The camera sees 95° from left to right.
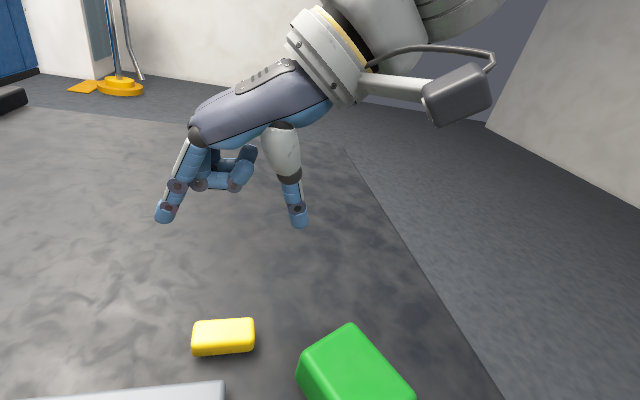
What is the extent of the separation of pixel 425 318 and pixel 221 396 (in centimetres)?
25.8

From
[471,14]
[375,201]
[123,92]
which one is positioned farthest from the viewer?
[123,92]

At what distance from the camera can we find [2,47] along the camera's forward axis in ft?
9.145

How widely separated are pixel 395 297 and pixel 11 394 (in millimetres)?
388

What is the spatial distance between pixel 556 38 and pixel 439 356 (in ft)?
20.317

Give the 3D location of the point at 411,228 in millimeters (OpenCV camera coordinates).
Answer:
(670, 209, 2154)

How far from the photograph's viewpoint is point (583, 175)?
413.3 cm

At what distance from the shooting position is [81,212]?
0.420m

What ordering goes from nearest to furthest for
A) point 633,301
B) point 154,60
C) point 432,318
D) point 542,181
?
point 432,318, point 633,301, point 542,181, point 154,60

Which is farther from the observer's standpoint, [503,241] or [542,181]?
[542,181]

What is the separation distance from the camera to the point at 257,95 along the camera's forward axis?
0.175 meters

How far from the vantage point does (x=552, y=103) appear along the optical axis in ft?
15.126

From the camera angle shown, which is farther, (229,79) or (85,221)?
(229,79)

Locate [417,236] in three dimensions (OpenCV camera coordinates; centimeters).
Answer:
(68.9, 25.8, 208.1)

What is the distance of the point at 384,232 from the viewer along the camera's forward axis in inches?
20.85

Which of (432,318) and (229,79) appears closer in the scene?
(432,318)

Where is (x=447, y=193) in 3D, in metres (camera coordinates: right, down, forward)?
(1.214, -0.062, 2.804)

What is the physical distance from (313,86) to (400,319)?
0.313m

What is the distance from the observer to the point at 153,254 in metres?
0.382

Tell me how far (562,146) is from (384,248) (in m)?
5.367

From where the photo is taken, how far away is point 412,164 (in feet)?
10.740

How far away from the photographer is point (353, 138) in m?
3.627

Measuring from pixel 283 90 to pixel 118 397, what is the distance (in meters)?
0.266
